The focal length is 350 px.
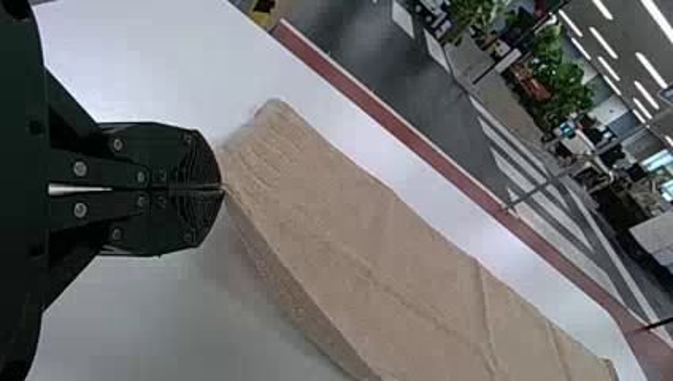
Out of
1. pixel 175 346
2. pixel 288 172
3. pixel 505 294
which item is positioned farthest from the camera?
pixel 505 294

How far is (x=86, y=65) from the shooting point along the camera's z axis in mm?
315

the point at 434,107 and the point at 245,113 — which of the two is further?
the point at 434,107

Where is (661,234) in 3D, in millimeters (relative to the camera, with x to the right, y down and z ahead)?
(5806, 808, 6097)

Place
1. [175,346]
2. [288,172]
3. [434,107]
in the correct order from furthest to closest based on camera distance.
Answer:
1. [434,107]
2. [288,172]
3. [175,346]

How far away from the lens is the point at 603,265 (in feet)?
15.350

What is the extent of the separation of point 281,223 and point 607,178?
858.4 centimetres

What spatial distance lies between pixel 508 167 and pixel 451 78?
2.173 meters

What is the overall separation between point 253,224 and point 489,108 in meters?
6.929

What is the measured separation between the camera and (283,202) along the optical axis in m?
0.368

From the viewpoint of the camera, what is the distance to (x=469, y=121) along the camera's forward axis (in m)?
4.900

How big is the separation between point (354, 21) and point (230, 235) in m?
4.528

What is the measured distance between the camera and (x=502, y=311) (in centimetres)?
50.8

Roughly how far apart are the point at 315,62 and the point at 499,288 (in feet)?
8.226

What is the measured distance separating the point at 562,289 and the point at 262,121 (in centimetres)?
73.6

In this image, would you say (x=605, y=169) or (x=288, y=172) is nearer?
(x=288, y=172)

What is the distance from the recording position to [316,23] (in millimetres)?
3360

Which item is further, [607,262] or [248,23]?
[607,262]

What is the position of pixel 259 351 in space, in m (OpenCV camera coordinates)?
(-0.061, 0.128, 0.268)

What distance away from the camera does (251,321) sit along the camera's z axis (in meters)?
0.280

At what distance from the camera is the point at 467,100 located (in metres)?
5.743

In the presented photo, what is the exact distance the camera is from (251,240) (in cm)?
32.7

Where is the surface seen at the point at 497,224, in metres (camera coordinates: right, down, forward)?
(0.339, 0.075, 0.721)
